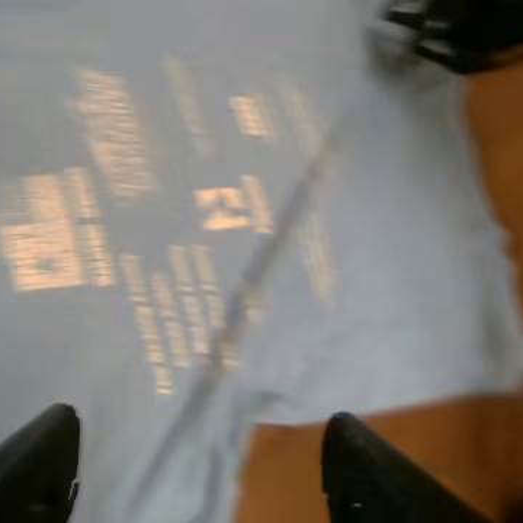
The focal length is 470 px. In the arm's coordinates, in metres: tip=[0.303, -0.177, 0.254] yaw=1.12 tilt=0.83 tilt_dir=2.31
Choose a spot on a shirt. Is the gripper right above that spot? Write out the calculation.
Shirt: pixel (29, 334)
Going straight down, the gripper lands at: (60, 413)
Gap right in the image ≈ -0.027 m
Gap up in the image ≈ 0.054 m
Image right, in the arm's axes = (cos(yaw), sin(yaw)) = (cos(1.12), sin(1.12)) = (0.436, 0.900)
Image up, in the arm's axes = (-sin(yaw), cos(yaw)) = (-0.900, 0.436)
Move = gap right · image right + gap up · image up = -0.027 · (0.436, 0.900) + 0.054 · (-0.900, 0.436) = (-0.060, -0.001) m
Target = tip + move = (0.303, -0.177) + (-0.060, -0.001) = (0.243, -0.178) m
Distance to move = √((-0.060)² + (-0.001)²) = 0.060 m
Lined up (within 0.02 m)? 0.060 ≥ 0.02, so no
